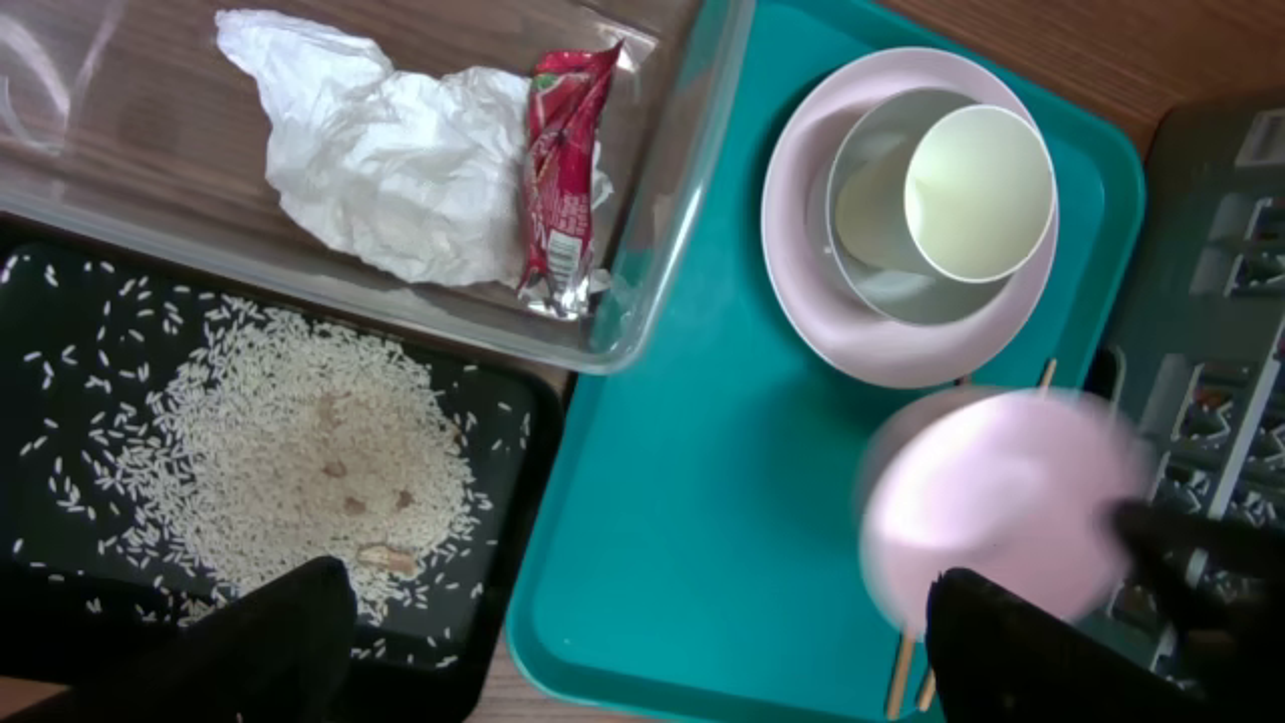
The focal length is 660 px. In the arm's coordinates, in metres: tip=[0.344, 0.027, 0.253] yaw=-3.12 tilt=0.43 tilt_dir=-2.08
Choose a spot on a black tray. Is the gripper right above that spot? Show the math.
Black tray: at (65, 643)
Spot straight below the gripper: (532, 381)
Gap right in the image ≈ -0.224 m
Gap up in the image ≈ -0.125 m
Image right, in the arm's axes = (cos(yaw), sin(yaw)) = (cos(-3.12), sin(-3.12)) = (-1.000, -0.022)
Image up, in the arm's axes = (-sin(yaw), cos(yaw)) = (0.022, -1.000)
Move = gap right * image right + gap up * image up = -0.224 * (-1.000, -0.022) + (-0.125) * (0.022, -1.000) = (0.221, 0.130) m
Target = tip + move = (0.344, 0.027) + (0.221, 0.130) = (0.565, 0.157) m
Distance to move = sqrt(0.221^2 + 0.130^2) = 0.256 m
Lined up (within 0.02 m)? 0.256 >= 0.02, so no
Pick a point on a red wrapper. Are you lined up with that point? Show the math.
Red wrapper: at (573, 71)
Spot straight below the gripper: (532, 381)
Gap right in the image ≈ 0.019 m
Gap up in the image ≈ 0.154 m
Image right, in the arm's axes = (cos(yaw), sin(yaw)) = (cos(-3.12), sin(-3.12)) = (-1.000, -0.022)
Image up, in the arm's axes = (-sin(yaw), cos(yaw)) = (0.022, -1.000)
Move = gap right * image right + gap up * image up = 0.019 * (-1.000, -0.022) + 0.154 * (0.022, -1.000) = (-0.016, -0.154) m
Target = tip + move = (0.344, 0.027) + (-0.016, -0.154) = (0.328, -0.127) m
Distance to move = sqrt((-0.016)^2 + (-0.154)^2) = 0.155 m
Lined up (within 0.02 m)? 0.155 >= 0.02, so no
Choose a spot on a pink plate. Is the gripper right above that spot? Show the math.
Pink plate: at (898, 354)
Spot straight below the gripper: (532, 381)
Gap right in the image ≈ 0.211 m
Gap up in the image ≈ 0.013 m
Image right, in the arm's axes = (cos(yaw), sin(yaw)) = (cos(-3.12), sin(-3.12)) = (-1.000, -0.022)
Image up, in the arm's axes = (-sin(yaw), cos(yaw)) = (0.022, -1.000)
Move = gap right * image right + gap up * image up = 0.211 * (-1.000, -0.022) + 0.013 * (0.022, -1.000) = (-0.211, -0.018) m
Target = tip + move = (0.344, 0.027) + (-0.211, -0.018) = (0.133, 0.009) m
Distance to move = sqrt((-0.211)^2 + (-0.018)^2) = 0.212 m
Lined up (within 0.02 m)? 0.212 >= 0.02, so no
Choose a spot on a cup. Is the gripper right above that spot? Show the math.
Cup: at (944, 207)
Spot straight below the gripper: (532, 381)
Gap right in the image ≈ 0.174 m
Gap up in the image ≈ 0.085 m
Image right, in the arm's axes = (cos(yaw), sin(yaw)) = (cos(-3.12), sin(-3.12)) = (-1.000, -0.022)
Image up, in the arm's axes = (-sin(yaw), cos(yaw)) = (0.022, -1.000)
Move = gap right * image right + gap up * image up = 0.174 * (-1.000, -0.022) + 0.085 * (0.022, -1.000) = (-0.172, -0.089) m
Target = tip + move = (0.344, 0.027) + (-0.172, -0.089) = (0.172, -0.062) m
Distance to move = sqrt((-0.172)^2 + (-0.089)^2) = 0.194 m
Lined up (within 0.02 m)? 0.194 >= 0.02, so no
